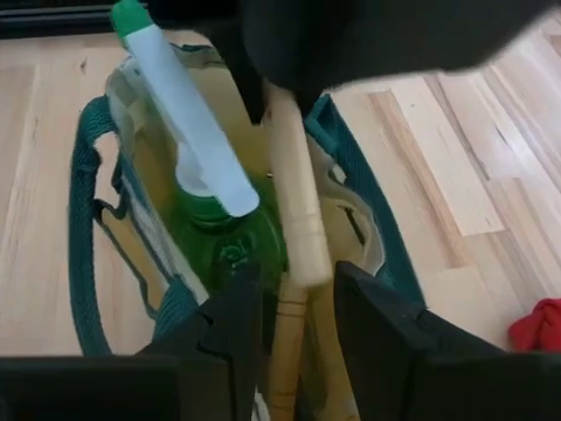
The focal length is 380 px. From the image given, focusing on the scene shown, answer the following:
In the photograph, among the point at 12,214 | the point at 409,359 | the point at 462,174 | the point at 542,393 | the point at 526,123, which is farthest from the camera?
the point at 526,123

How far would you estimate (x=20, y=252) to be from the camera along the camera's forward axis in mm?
284

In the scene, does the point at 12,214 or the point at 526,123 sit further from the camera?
the point at 526,123

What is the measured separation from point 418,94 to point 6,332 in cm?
43.0

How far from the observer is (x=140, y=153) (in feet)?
0.547

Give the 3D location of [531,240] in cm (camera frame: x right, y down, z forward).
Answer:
(21.3, 2.5, 33.0)

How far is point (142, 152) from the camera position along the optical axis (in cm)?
16.8

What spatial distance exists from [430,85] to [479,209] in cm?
15.7

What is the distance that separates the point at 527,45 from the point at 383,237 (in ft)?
1.439

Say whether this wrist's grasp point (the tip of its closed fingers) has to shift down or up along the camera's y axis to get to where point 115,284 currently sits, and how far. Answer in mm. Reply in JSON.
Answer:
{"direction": "down", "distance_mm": 36}

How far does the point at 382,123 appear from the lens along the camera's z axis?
15.19 inches

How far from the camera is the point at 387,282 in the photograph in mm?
173

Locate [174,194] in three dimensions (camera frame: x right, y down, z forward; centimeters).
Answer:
(-4.9, -0.7, 17.5)

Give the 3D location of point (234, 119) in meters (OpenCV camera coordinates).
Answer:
(-0.027, -0.052, 0.216)

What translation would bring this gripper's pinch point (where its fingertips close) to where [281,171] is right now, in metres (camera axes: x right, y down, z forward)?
(-0.006, -0.036, 0.053)

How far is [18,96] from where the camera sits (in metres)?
0.365

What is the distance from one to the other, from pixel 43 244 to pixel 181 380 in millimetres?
311

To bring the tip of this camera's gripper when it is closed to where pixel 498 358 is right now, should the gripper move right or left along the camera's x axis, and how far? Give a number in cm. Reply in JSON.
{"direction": "right", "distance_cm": 1.9}

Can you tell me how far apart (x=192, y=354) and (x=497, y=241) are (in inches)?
13.14

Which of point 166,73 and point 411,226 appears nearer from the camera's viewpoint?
point 166,73

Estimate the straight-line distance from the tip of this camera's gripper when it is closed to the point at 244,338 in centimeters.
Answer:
4.6

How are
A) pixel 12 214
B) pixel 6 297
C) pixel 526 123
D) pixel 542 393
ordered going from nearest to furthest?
pixel 542 393
pixel 6 297
pixel 12 214
pixel 526 123

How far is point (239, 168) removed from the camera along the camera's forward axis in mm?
141

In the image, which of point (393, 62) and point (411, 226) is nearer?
point (393, 62)

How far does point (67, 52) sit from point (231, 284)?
0.432m

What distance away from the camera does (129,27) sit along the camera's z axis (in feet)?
0.452

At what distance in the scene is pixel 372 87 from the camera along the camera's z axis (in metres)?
0.411
